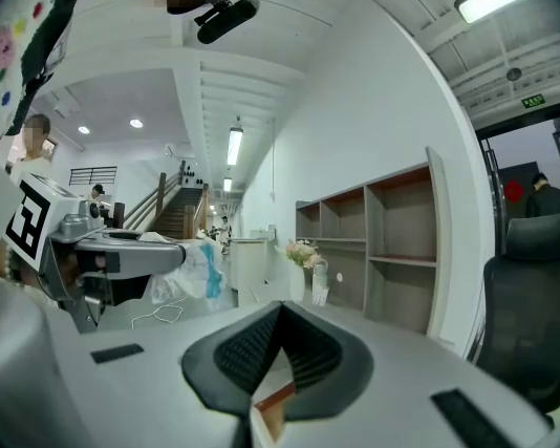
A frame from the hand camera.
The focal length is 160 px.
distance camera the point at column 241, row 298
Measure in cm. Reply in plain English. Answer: From the viewpoint of this photo, the point at column 241, row 298 is 148.4 cm away.
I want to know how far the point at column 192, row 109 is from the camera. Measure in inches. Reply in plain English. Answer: Relative to the camera, the point at column 192, row 109 sits at a depth of 66.4 in.
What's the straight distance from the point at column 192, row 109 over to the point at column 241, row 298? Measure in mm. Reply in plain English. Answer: In the real scene, the point at column 192, row 109 and the point at column 241, row 298 are separated by 2396 mm, point to point.
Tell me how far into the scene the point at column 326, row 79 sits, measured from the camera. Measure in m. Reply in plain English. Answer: The point at column 326, row 79 has a depth from the camera of 0.930 m.
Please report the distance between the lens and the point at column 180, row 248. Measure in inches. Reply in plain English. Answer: The depth of the point at column 180, row 248 is 5.8 in.
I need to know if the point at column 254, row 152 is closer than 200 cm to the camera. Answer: No
